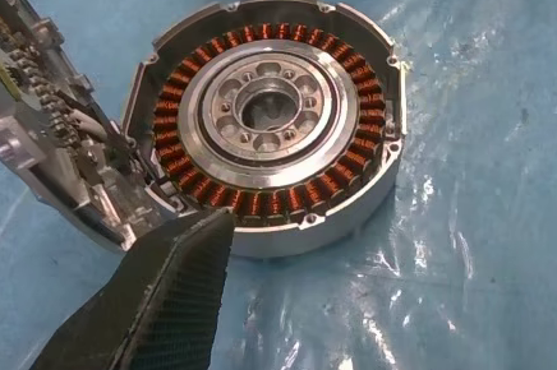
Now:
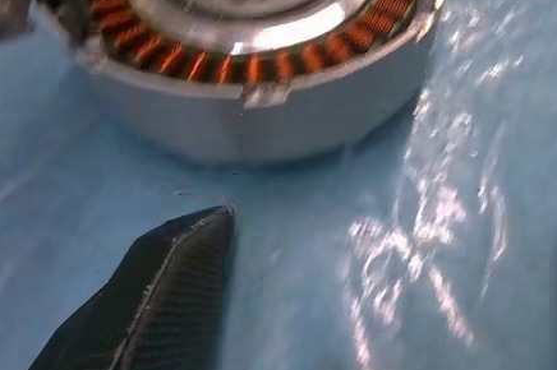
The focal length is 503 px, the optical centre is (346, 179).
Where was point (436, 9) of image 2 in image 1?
[401, 132]
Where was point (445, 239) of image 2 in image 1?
[434, 275]
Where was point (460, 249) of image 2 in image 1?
[445, 280]
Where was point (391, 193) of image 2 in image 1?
[391, 248]
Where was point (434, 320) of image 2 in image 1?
[440, 330]
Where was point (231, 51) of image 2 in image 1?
[274, 184]
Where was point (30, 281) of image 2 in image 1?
hidden
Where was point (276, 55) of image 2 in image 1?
[304, 180]
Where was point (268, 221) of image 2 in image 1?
[316, 287]
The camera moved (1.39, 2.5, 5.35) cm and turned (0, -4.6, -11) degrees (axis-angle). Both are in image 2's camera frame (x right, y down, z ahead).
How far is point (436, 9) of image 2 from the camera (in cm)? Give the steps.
Match in image 1: (401, 132)
Lens distortion: small
Without the rotation = (401, 132) rotated by (0, 4.6, 11) degrees = (450, 147)
Disparity in y = 147 − 9 = 138 px
Pixels from centre = 147 − 179 = -32 px
Depth = (focal length × move down − pixels from centre × move ahead) / disparity = (503 × 2.5 − (-32) × 5.35) / 138 = (1257.5 − (-171.2)) / 138 = 1428.7 / 138 = 10.4 cm
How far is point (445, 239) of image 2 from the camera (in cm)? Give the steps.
Match in image 1: (434, 275)
Lens distortion: small
Without the rotation = (434, 275) rotated by (0, 4.6, 11) degrees = (456, 296)
Disparity in y = 296 − 239 = 57 px
Pixels from centre = 296 − 179 = 117 px
Depth = (focal length × move down − pixels from centre × move ahead) / disparity = (503 × 2.5 − 117 × 5.35) / 57 = (1257.5 − 625.95) / 57 = 631.55 / 57 = 11.1 cm
